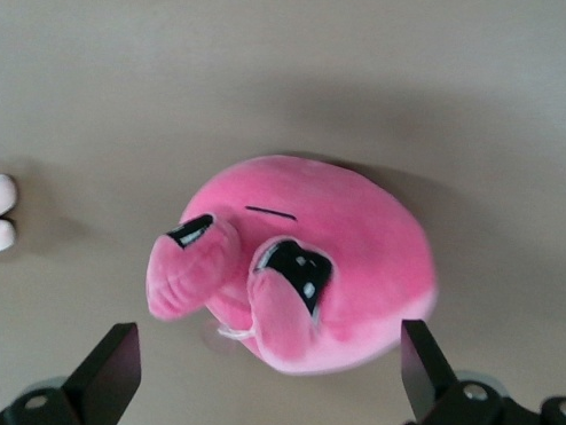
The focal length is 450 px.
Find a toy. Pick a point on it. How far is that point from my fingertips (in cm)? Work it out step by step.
Where the fingertips would meet: pixel (270, 328), depth ≈ 16.4 cm
Toy: pixel (311, 265), depth ≈ 22.2 cm
Forward = object depth - fingertip depth = 22.2 - 16.4 = 5.8 cm
Right of the fingertips ≈ 1.7 cm
Down from the fingertips ≈ -1.0 cm
Total distance = √(forward² + right² + down²) = √(5.8² + 1.7² + (-1.0)²) = 6.1 cm
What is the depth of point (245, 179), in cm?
28.3
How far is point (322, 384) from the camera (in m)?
0.414
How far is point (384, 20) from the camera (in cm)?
34.5
